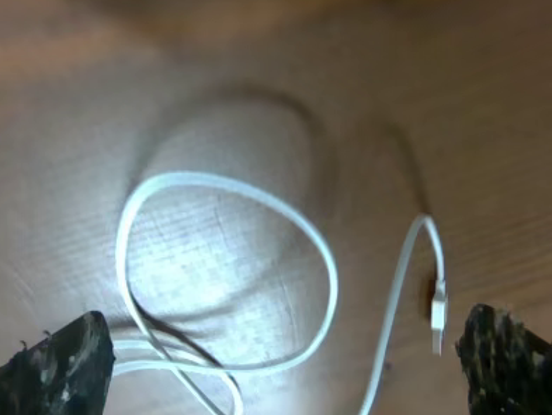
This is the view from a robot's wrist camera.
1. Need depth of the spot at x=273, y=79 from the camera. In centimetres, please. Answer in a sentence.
The camera is separated from the spot at x=273, y=79 by 17.0 centimeters.
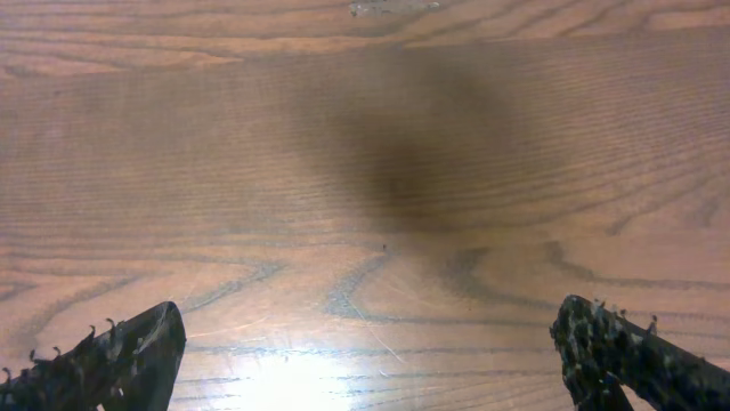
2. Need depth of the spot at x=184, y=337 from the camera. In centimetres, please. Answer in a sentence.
The camera is separated from the spot at x=184, y=337 by 8.7 centimeters.
